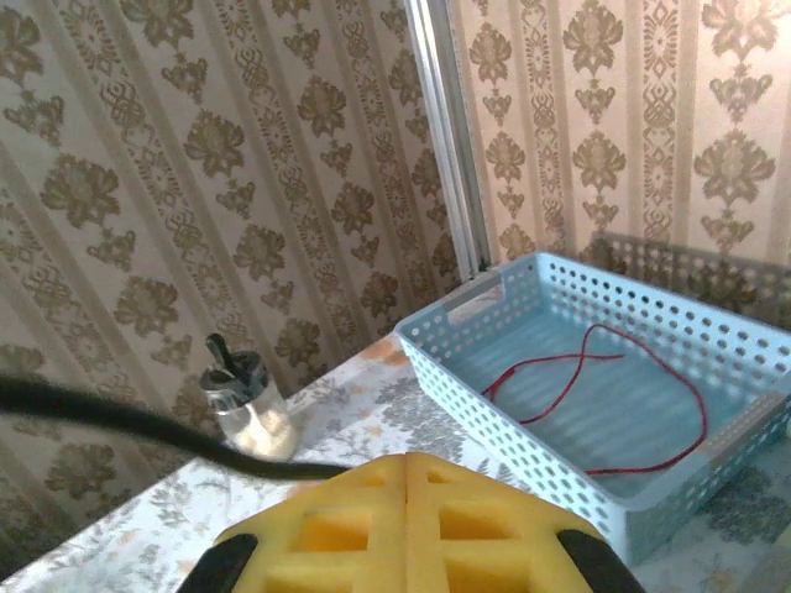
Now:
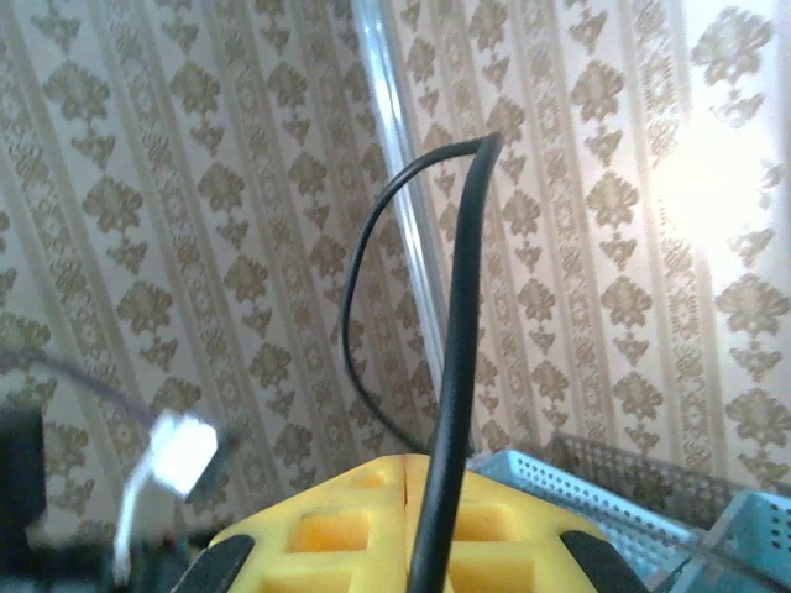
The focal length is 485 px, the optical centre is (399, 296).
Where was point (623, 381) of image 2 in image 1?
[714, 148]
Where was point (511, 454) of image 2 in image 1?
[540, 256]
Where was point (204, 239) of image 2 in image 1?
out of view
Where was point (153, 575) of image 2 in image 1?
out of view
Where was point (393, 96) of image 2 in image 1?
out of view
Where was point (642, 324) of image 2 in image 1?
[768, 45]
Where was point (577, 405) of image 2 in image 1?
[635, 193]
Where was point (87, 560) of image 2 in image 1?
moved
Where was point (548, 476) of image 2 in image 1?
[590, 281]
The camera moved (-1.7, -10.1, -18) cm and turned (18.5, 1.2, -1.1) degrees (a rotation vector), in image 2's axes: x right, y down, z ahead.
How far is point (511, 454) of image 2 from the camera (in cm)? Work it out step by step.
Match in image 1: (540, 256)
Lens distortion: small
Without the rotation = (540, 256) rotated by (-18.5, -1.2, 1.1) degrees = (532, 417)
Shift in y = 417 - 454 = -37 px
Pixels from centre = 417 - 296 = 121 px
Depth = (focal length * move down - pixels from centre * move ahead) / shift = (485 * (-10.1) - 121 * (-18)) / (-37) = (-4898.5 - (-2178)) / (-37) = -2720.5 / (-37) = 73.5 cm
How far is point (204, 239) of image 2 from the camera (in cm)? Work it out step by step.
Match in image 1: out of view, so can't triangulate
Estimated depth ≈ 66.8 cm
